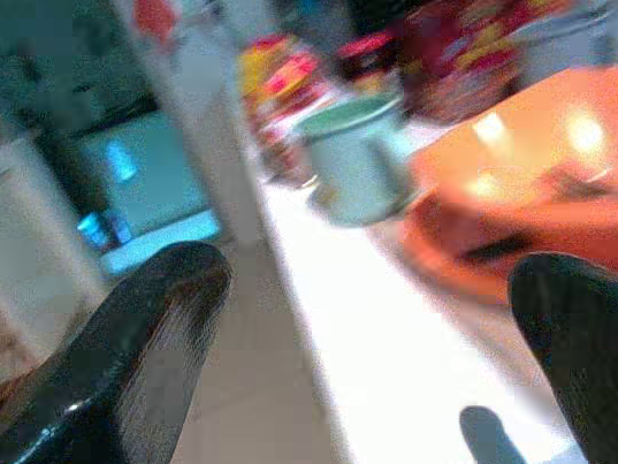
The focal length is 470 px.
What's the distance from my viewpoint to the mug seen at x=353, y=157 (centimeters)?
Roughly 32.3 cm from the viewpoint.
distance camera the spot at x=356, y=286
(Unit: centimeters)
28.3 cm or so.
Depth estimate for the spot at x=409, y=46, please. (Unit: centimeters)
Roughly 48.2 cm from the viewpoint.
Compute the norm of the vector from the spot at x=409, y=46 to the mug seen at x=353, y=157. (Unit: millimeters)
About 227 mm.
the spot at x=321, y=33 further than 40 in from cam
No.
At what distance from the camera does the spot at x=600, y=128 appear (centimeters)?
The spot at x=600, y=128 sits about 27.2 cm away.
